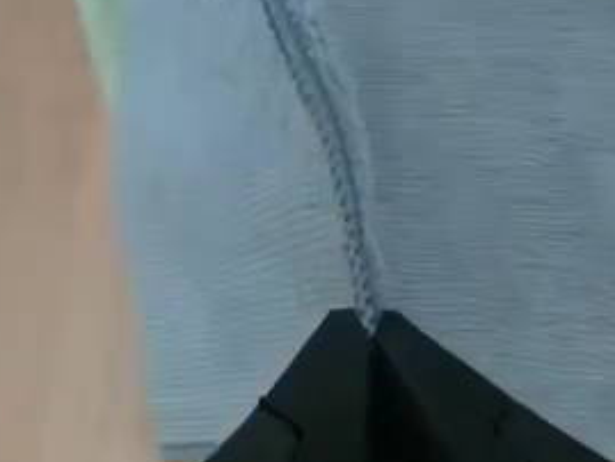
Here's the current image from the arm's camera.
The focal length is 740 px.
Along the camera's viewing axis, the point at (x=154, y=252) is 227 mm out.
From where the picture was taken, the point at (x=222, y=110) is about 224 mm away.
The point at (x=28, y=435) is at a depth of 224 mm.
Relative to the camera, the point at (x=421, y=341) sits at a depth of 94 mm.
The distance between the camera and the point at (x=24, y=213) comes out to 234 mm.
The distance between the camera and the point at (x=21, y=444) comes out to 224 mm.
